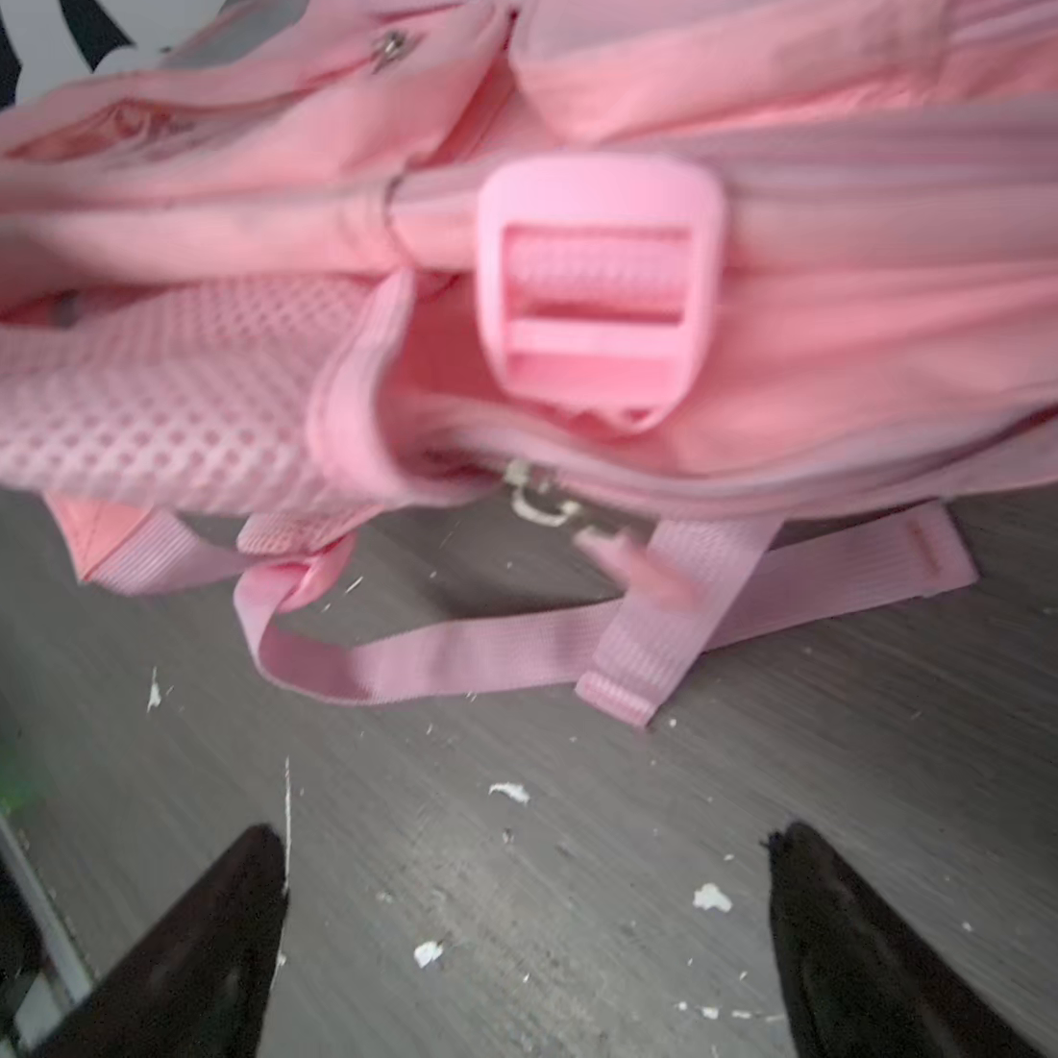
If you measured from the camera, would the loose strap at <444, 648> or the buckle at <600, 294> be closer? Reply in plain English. For the loose strap at <444, 648> versus the buckle at <600, 294>, closer to the camera is the buckle.
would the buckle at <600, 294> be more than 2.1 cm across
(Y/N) Y
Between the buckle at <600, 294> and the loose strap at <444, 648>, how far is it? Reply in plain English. distance from the loose strap at <444, 648> to the buckle at <600, 294> is roughly 198 mm
